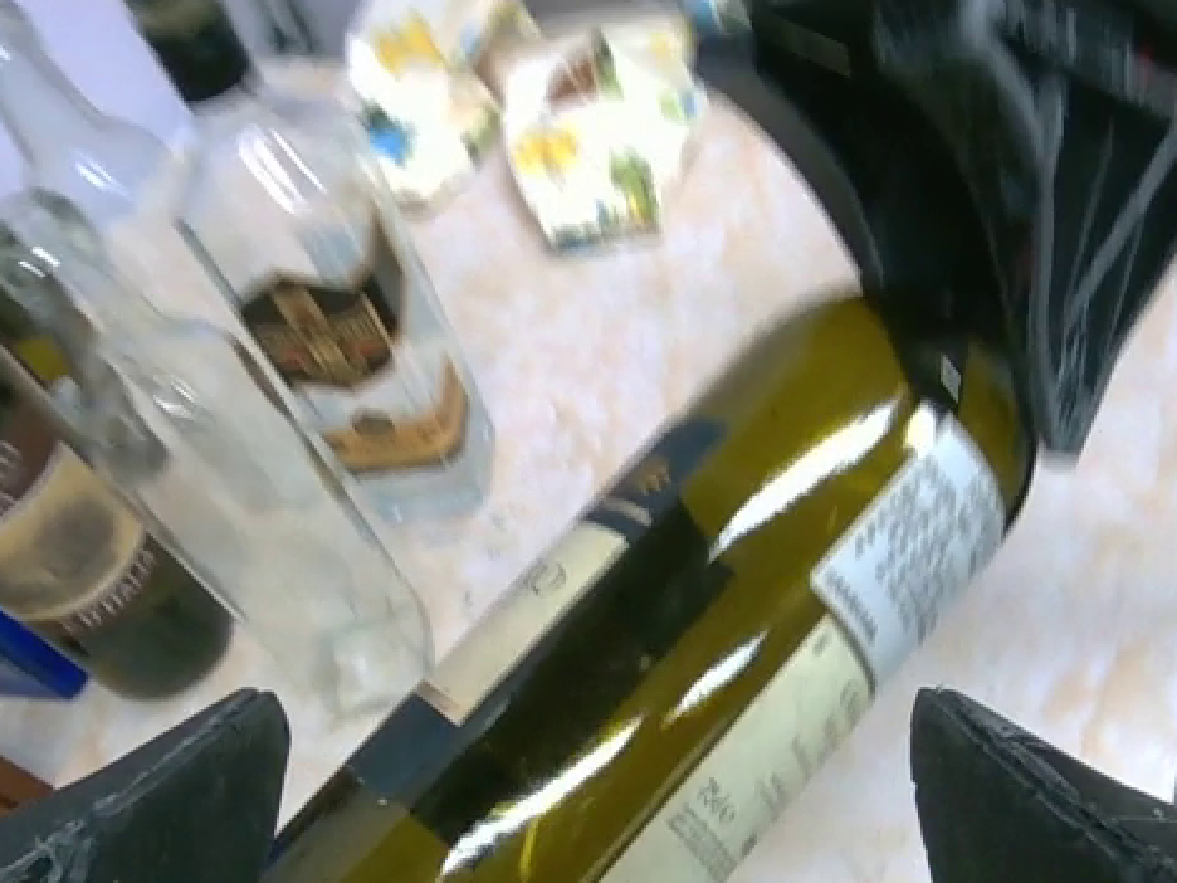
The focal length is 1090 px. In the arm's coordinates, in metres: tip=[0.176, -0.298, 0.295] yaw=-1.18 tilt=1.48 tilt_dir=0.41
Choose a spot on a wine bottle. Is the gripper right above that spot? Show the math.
Wine bottle: at (534, 821)
Where the gripper would land: (678, 868)
Error right in the image ~ -0.023 m
Error up in the image ~ 0.005 m
Image right, in the arm's axes = (cos(yaw), sin(yaw)) = (cos(-1.18), sin(-1.18)) = (0.381, -0.925)
Image up, in the arm's axes = (-sin(yaw), cos(yaw)) = (0.925, 0.381)
Move = error right * image right + error up * image up = -0.023 * (0.381, -0.925) + 0.005 * (0.925, 0.381) = (-0.004, 0.023) m
New position = tip + move = (0.176, -0.298) + (-0.004, 0.023) = (0.172, -0.275) m
Length of the move = sqrt((-0.004)**2 + 0.023**2) = 0.023 m
Lined up (within 0.02 m)? 0.023 >= 0.02, so no
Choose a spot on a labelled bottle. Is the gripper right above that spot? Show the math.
Labelled bottle: at (202, 451)
Where the gripper would land: (678, 868)
Error right in the image ~ -0.157 m
Error up in the image ~ 0.167 m
Image right, in the arm's axes = (cos(yaw), sin(yaw)) = (cos(-1.18), sin(-1.18)) = (0.381, -0.925)
Image up, in the arm's axes = (-sin(yaw), cos(yaw)) = (0.925, 0.381)
Move = error right * image right + error up * image up = -0.157 * (0.381, -0.925) + 0.167 * (0.925, 0.381) = (0.095, 0.209) m
New position = tip + move = (0.176, -0.298) + (0.095, 0.209) = (0.271, -0.089) m
Length of the move = sqrt(0.095**2 + 0.209**2) = 0.230 m
Lined up (within 0.02 m)? 0.230 >= 0.02, so no
